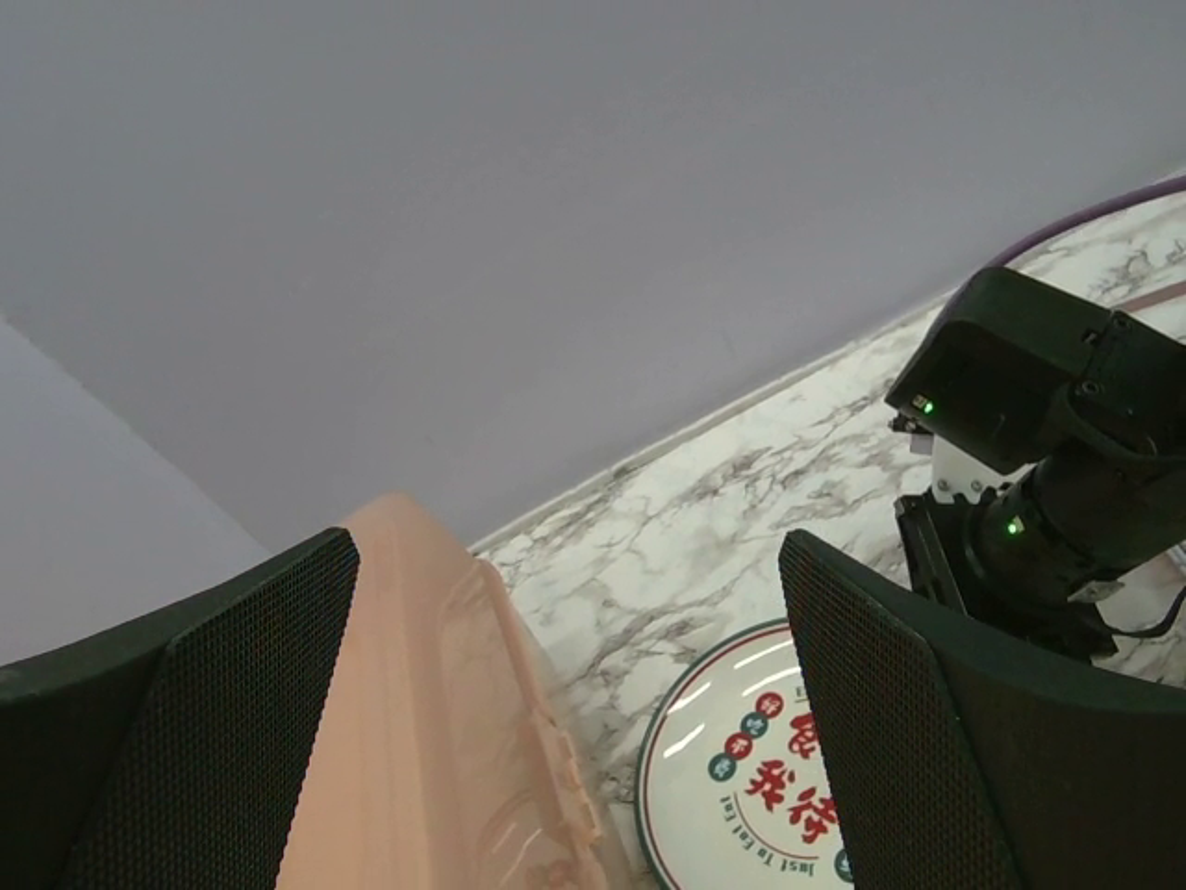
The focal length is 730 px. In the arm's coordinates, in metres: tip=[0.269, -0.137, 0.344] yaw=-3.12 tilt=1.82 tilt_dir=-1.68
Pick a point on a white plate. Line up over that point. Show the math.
White plate: at (734, 811)
Spot straight below the gripper: below the image
Offset right in the image ≈ -0.069 m
Offset up in the image ≈ 0.123 m
Image right, in the arm's axes = (cos(yaw), sin(yaw)) = (cos(-3.12), sin(-3.12)) = (-1.000, -0.022)
Image up, in the arm's axes = (-sin(yaw), cos(yaw)) = (0.022, -1.000)
Move = offset right × image right + offset up × image up = -0.069 × (-1.000, -0.022) + 0.123 × (0.022, -1.000) = (0.072, -0.121) m
Target = tip + move = (0.269, -0.137) + (0.072, -0.121) = (0.341, -0.258) m
Length of the move = √(0.072² + (-0.121)²) = 0.141 m
Lined up before moving (within 0.02 m)? 0.141 ≥ 0.02, so no
